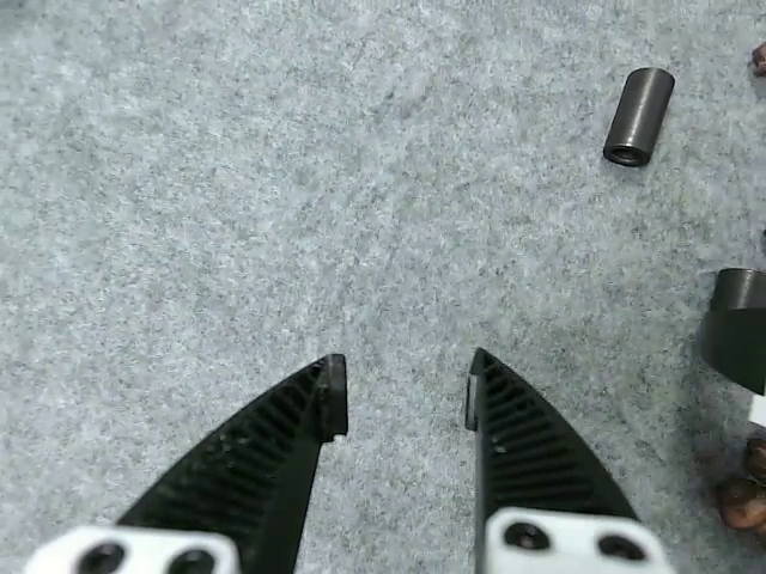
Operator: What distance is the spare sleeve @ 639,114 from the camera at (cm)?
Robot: 19.0 cm from the camera.
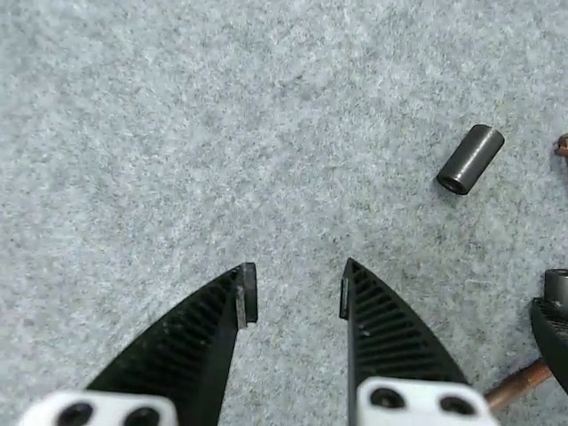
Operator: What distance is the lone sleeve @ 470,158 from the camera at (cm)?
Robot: 18.6 cm from the camera.
